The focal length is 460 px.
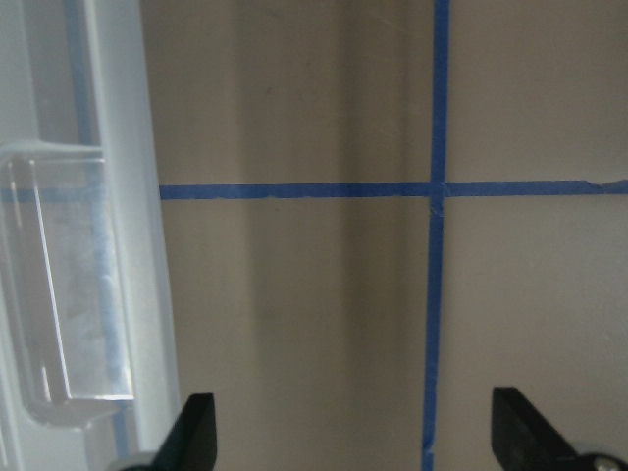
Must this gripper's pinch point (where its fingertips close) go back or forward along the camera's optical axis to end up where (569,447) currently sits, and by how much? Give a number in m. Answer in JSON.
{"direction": "back", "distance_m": 0.048}

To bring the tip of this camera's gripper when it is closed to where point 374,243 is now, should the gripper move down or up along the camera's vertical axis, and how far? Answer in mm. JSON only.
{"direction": "up", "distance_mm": 52}

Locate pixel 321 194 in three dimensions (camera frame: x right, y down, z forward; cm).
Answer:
(0.4, -2.8, 31.3)

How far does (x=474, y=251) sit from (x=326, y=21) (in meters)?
0.184

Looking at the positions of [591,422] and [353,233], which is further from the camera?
[591,422]

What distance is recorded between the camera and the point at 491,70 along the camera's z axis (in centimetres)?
29.6

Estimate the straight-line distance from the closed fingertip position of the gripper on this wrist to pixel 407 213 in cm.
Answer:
17.9

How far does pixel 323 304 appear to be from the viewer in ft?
1.081

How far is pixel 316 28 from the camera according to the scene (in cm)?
29.2

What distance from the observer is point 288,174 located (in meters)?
0.311

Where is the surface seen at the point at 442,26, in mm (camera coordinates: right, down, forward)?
(80, -134, 291)

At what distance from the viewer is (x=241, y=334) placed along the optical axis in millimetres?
335

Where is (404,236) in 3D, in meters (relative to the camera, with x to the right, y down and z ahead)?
(0.062, 0.001, 0.319)

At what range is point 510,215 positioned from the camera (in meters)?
0.315

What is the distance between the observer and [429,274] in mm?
324

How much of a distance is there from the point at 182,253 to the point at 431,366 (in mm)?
199

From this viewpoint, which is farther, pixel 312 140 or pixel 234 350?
pixel 234 350

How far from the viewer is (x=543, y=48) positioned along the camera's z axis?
0.293 meters

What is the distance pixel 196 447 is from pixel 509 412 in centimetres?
8.8

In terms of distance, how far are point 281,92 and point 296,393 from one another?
0.218 metres

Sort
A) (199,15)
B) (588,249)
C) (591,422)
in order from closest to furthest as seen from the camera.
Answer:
(199,15), (588,249), (591,422)

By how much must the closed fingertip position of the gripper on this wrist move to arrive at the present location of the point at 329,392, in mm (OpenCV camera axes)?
(-2, 61, 184)

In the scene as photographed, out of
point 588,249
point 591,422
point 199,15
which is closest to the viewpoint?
point 199,15

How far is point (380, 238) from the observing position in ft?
1.047

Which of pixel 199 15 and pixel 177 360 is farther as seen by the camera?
pixel 177 360

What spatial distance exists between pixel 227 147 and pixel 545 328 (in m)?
0.260

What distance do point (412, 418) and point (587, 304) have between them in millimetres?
152
